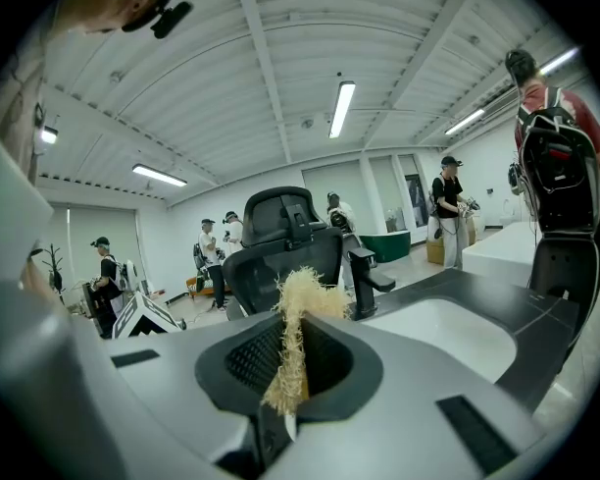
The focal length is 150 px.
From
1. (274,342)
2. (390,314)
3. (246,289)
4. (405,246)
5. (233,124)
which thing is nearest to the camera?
(274,342)

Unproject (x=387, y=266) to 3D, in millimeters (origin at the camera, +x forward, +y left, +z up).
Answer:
(2704, -1760, -533)

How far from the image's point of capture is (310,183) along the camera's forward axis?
3.538 metres

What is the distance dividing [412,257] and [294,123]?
347.4 cm

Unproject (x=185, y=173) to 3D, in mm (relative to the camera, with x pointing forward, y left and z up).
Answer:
(2539, 2458, 1438)

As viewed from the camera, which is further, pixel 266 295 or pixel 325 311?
pixel 266 295

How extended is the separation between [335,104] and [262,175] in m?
2.400

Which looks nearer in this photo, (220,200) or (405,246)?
(405,246)

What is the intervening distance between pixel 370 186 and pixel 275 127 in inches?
103.26

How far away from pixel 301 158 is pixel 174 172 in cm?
282.5

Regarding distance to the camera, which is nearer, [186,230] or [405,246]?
[405,246]

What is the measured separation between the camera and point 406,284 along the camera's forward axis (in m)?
1.827

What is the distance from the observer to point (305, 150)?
3.182 m

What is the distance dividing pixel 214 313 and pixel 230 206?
2512mm

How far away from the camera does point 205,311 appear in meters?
2.316

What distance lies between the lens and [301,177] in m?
3.445

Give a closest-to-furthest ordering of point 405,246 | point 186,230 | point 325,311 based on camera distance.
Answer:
point 325,311, point 405,246, point 186,230

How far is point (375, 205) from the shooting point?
136.90 inches

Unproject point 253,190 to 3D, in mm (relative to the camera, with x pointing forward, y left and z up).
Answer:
(3476, 1156, 1222)

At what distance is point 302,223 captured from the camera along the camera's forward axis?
0.475m

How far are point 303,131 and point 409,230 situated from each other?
361.8cm

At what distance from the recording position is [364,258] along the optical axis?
13.66 inches

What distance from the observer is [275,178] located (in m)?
3.454
